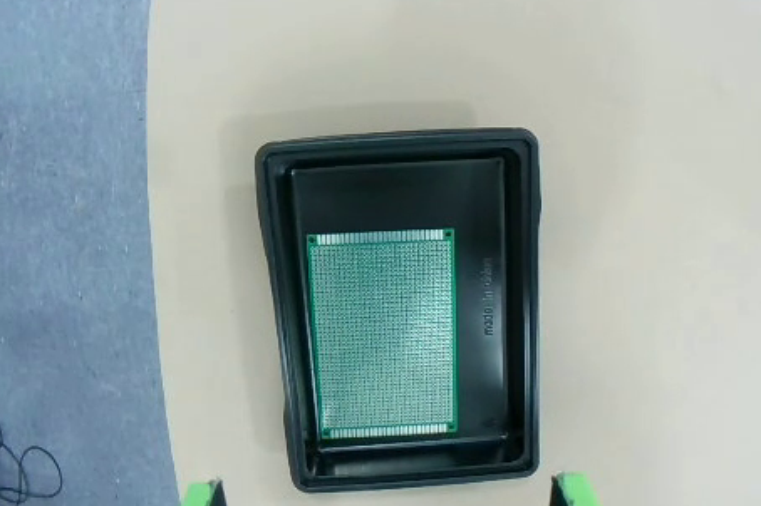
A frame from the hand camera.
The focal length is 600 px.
- What is the depth value of the pale green perforated board in cm? Just the number.
= 32.5
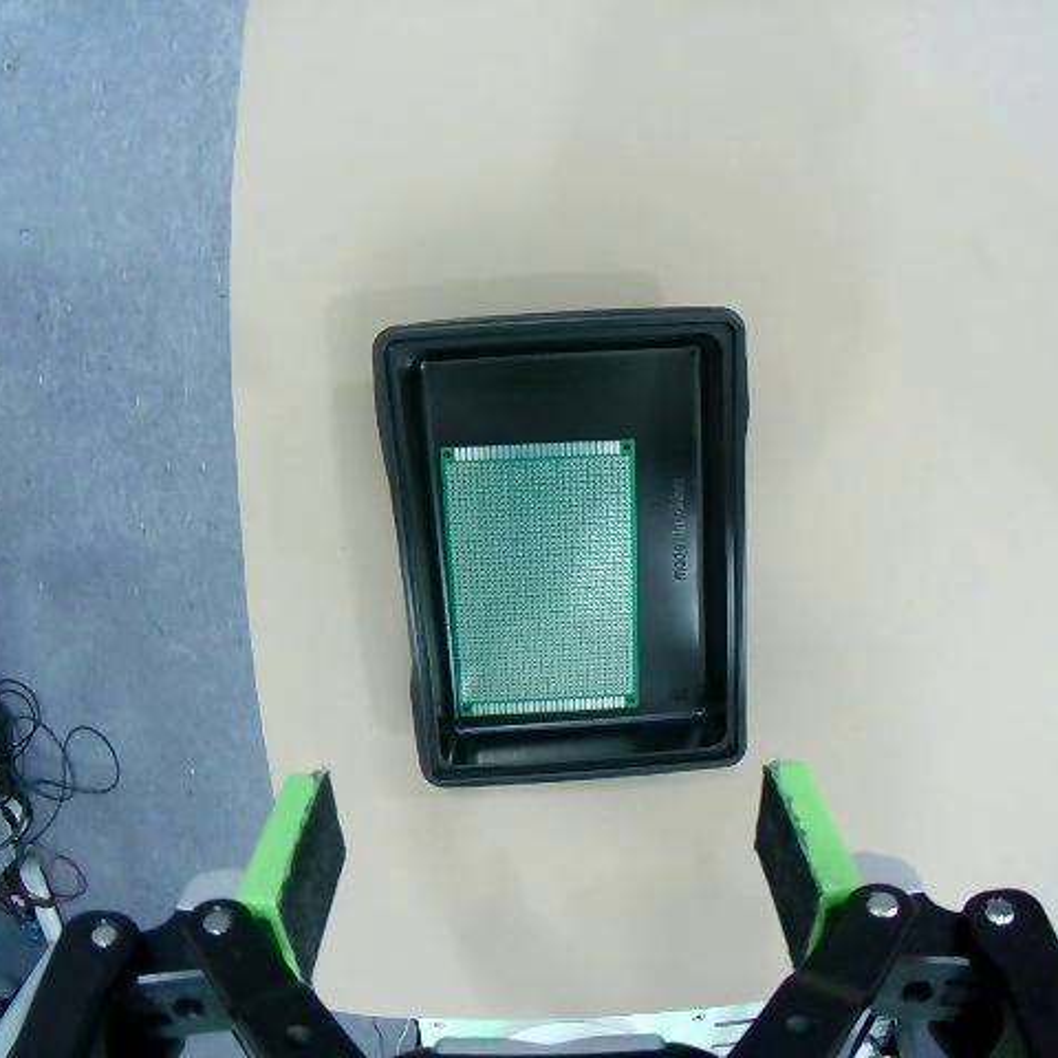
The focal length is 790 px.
- What is the depth value of the pale green perforated board in cm? Just the number.
= 32.5
